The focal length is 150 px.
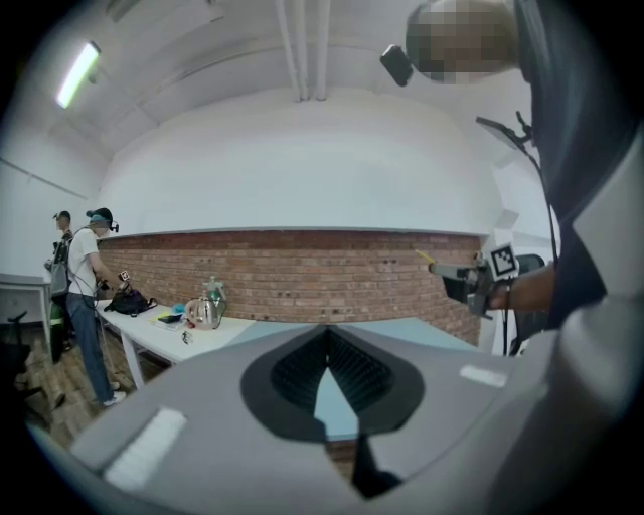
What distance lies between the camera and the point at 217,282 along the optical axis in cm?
95.8

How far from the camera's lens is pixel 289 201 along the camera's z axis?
968 mm

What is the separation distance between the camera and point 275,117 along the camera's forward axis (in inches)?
41.78

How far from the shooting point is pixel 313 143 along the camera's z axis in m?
1.025

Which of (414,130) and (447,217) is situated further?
(414,130)

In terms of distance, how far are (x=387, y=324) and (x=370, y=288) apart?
275 mm

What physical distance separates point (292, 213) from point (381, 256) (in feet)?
2.291

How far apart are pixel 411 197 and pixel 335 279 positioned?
31.82 inches

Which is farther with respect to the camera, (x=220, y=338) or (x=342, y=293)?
(x=342, y=293)

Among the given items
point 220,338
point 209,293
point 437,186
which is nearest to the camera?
point 220,338

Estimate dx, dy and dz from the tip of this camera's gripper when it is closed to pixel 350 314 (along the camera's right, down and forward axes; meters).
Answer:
(0.194, 0.373, 0.916)

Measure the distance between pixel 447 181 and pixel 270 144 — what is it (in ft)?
4.898

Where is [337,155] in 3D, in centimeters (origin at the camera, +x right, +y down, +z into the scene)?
(11.6, -72.7, 101.4)

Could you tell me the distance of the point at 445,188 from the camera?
1.007 meters

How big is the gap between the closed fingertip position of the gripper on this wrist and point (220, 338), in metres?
0.867

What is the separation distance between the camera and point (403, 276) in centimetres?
106.3

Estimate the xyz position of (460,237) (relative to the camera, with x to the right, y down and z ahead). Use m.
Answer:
(1.256, -0.145, 1.108)

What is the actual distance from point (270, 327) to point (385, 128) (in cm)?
182.3

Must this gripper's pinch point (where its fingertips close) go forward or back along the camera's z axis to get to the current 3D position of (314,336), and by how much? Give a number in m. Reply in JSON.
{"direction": "back", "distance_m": 0.018}

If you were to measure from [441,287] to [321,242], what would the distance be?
41.04 inches

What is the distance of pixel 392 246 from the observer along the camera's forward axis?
1087 mm

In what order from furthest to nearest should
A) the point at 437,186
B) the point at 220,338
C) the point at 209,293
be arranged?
the point at 437,186, the point at 209,293, the point at 220,338

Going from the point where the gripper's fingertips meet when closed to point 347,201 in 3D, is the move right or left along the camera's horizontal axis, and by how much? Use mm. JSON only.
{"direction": "right", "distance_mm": 162}

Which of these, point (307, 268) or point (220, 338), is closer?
point (220, 338)

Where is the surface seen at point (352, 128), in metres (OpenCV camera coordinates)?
(0.256, -1.047, 1.052)

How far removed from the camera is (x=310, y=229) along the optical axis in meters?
0.997

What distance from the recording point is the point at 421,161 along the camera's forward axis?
3.372ft
